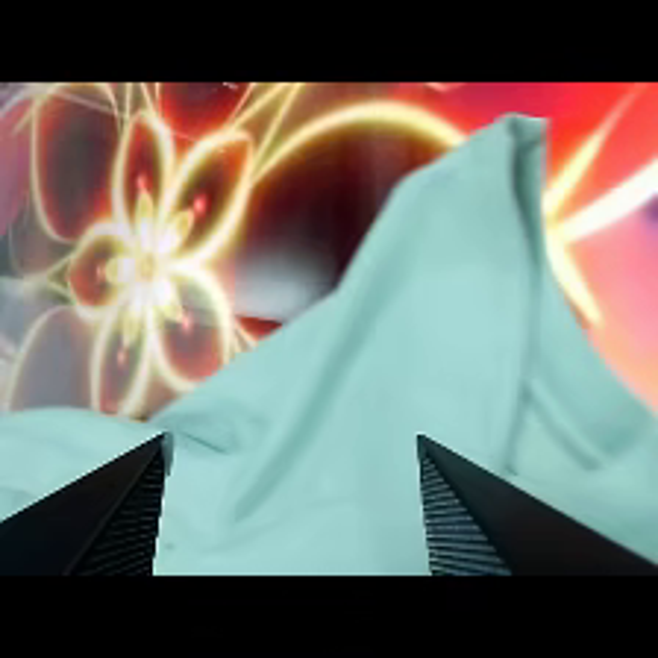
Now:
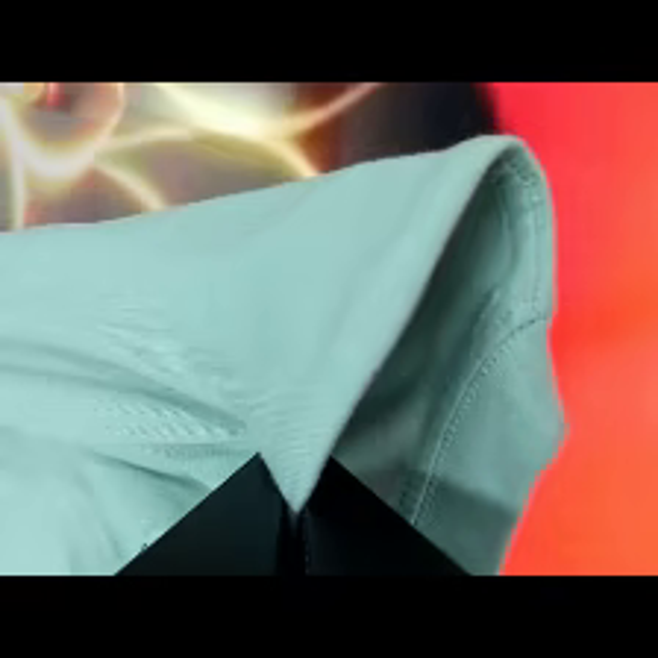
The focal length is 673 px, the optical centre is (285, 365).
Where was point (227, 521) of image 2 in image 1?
on the gripper
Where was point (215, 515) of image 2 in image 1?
on the gripper
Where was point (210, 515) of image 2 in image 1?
on the gripper
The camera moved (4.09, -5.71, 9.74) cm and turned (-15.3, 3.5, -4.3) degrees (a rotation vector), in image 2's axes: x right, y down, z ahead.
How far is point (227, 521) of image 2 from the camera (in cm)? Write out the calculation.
Same point in image 1: it moves with the camera, so can't triangulate
Estimated depth: about 14.2 cm
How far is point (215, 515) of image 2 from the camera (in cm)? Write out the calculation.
Same point in image 1: it moves with the camera, so can't triangulate
Estimated depth: about 14.5 cm
